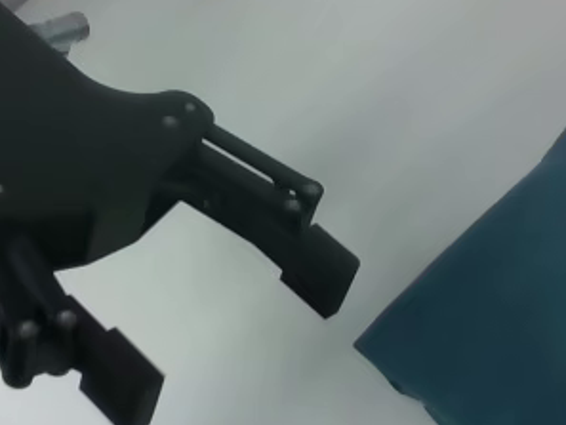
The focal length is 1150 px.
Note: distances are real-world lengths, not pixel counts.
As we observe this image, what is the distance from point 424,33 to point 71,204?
0.265 meters

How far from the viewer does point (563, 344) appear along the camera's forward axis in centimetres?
35.1

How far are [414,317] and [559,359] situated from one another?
0.053 m

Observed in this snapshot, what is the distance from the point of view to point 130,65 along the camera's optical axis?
0.630 metres

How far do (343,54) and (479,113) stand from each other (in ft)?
0.310

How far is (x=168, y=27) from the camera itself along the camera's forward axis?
63.1 cm

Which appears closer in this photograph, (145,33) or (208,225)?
(208,225)

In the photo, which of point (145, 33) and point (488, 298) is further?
point (145, 33)

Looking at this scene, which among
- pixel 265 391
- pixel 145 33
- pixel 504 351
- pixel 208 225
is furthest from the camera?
pixel 145 33

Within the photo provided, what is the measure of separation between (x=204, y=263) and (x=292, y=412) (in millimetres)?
101

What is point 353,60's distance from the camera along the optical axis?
509mm

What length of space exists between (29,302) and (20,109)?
56mm

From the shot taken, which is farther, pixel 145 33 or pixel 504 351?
pixel 145 33

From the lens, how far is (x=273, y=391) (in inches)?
16.05

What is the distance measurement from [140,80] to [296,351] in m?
0.244

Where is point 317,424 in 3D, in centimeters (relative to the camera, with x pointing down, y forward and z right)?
(7.1, 38.8, 1.2)

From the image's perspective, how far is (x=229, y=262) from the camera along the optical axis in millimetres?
469

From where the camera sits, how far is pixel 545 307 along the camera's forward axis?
14.26 inches

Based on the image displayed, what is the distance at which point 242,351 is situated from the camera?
43.0 cm

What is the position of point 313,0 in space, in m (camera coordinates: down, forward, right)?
(-0.101, 0.560, 0.014)

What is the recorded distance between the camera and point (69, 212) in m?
0.260

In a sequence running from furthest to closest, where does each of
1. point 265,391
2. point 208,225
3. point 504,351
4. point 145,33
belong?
point 145,33
point 208,225
point 265,391
point 504,351

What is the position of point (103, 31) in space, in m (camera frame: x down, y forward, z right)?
(-0.107, 0.678, -0.105)
